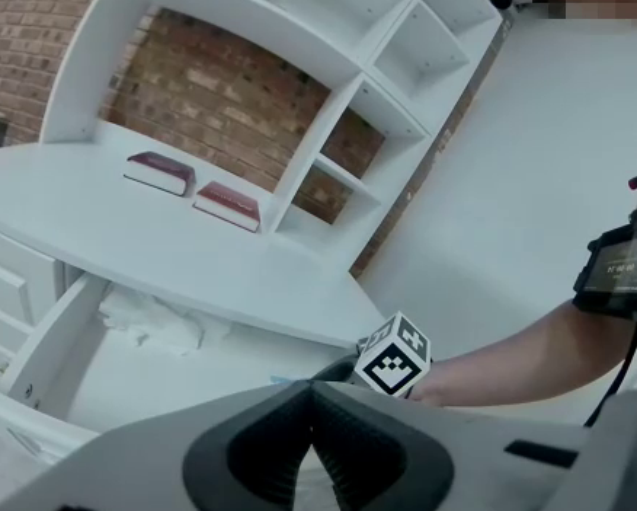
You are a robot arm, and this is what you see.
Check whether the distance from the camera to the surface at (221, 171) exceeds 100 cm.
no

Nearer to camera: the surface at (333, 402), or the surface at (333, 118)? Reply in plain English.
Looking at the surface at (333, 402) and the surface at (333, 118), the camera sits closer to the surface at (333, 402).

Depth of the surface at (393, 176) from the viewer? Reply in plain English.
The picture puts the surface at (393, 176) at a depth of 68.6 cm.

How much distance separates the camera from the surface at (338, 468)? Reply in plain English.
Relative to the camera, the surface at (338, 468) sits at a depth of 7.3 cm.

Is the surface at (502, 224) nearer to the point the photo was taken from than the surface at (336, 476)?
no

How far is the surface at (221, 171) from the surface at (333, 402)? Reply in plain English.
Between the surface at (221, 171) and the surface at (333, 402), the distance is 78.7 cm.

